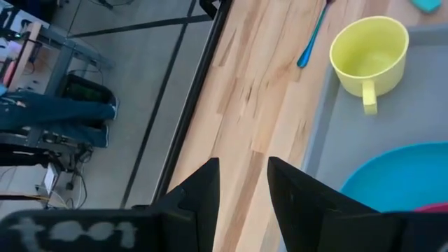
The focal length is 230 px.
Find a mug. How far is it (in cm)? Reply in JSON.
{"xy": [369, 50], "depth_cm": 35.2}
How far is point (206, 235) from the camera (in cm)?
7.0
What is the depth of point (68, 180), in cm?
293.5
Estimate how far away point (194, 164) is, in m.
0.535
